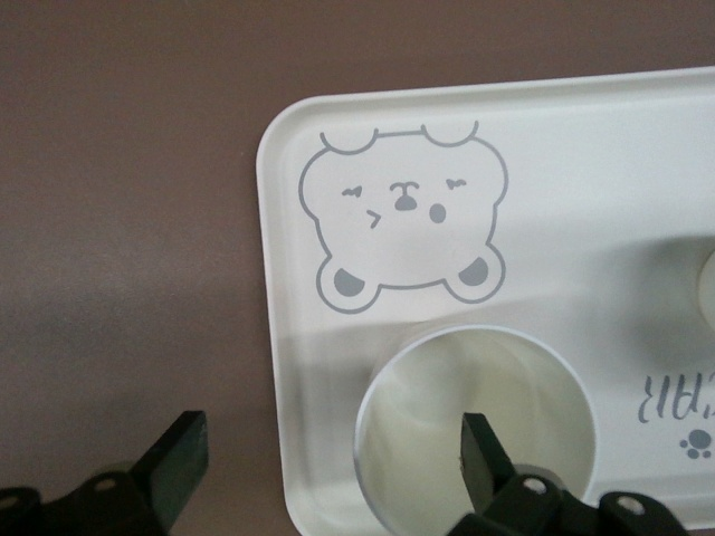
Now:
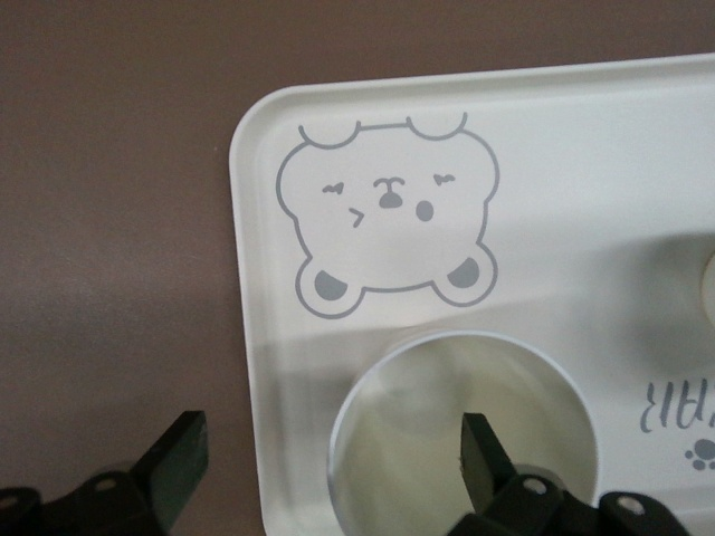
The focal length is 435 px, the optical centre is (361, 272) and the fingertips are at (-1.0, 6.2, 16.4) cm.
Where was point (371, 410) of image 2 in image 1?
[388, 400]
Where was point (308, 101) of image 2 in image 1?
[329, 110]
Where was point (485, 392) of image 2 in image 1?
[492, 383]
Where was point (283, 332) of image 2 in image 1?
[304, 325]
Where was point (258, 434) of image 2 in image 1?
[281, 421]
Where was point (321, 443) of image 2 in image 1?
[338, 430]
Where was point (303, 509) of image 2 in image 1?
[321, 490]
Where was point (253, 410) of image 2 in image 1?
[276, 398]
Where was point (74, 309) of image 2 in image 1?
[109, 303]
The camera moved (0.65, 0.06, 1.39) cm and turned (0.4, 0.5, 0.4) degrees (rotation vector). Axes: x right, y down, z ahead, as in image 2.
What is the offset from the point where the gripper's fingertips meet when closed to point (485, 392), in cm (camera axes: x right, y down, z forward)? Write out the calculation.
Same point in image 1: (492, 383)
Lens distortion: small
With the camera's turn undone = (492, 383) rotated by (-0.4, -0.5, -0.4) degrees = (489, 385)
Disparity in y = 385 - 392 = -7 px, too small to triangulate
Depth by eye: about 19.7 cm
Right of the camera = (x - centre x) * depth / focal length = (485 - 361) * 19.7 / 435 = 5.6 cm
Down from the camera = (y - centre y) * depth / focal length = (392 - 272) * 19.7 / 435 = 5.4 cm
From the fingertips = (right, down, depth) - fingertips = (5.6, 5.4, 19.7) - (-1.0, 6.2, 16.4) = (6.6, -0.8, 3.3) cm
Would closing now pinch that exact spot? no
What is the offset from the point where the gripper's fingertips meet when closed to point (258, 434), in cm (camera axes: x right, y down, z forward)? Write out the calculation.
Same point in image 1: (281, 421)
Lens distortion: small
With the camera's turn undone = (281, 421) rotated by (-0.4, -0.5, -0.4) degrees = (278, 425)
Disparity in x = 278 - 258 = 20 px
Pixels from centre = 278 - 361 = -83 px
Depth = (focal length * move right - pixels from centre * move ahead) / disparity = (435 * 0.65 - (-83) * 1.39) / 20 = (282.75 - (-115.37)) / 20 = 398.12 / 20 = 19.9 cm
Right of the camera = (x - centre x) * depth / focal length = (258 - 361) * 19.9 / 435 = -4.7 cm
Down from the camera = (y - centre y) * depth / focal length = (434 - 272) * 19.9 / 435 = 7.4 cm
From the fingertips = (right, down, depth) - fingertips = (-4.7, 7.4, 19.9) - (-1.0, 6.2, 16.4) = (-3.7, 1.2, 3.5) cm
Would closing now pinch that exact spot? no
